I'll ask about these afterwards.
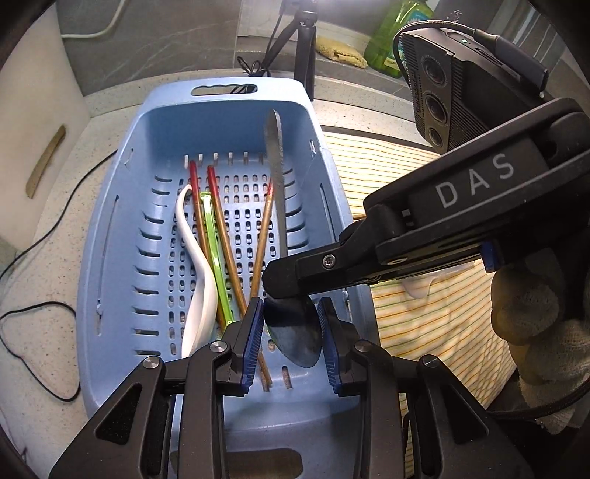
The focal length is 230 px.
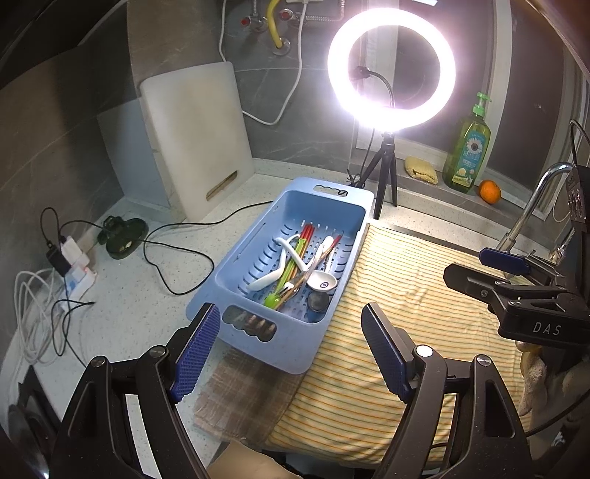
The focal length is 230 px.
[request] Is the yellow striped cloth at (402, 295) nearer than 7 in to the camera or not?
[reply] Nope
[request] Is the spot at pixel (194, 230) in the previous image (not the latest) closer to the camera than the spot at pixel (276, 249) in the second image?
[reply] Yep
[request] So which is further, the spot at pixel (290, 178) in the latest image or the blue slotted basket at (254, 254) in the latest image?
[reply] The spot at pixel (290, 178) in the latest image
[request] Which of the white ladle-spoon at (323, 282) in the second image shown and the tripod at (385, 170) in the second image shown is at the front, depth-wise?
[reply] The white ladle-spoon
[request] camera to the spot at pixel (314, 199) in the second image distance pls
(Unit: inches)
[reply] 17.9 in
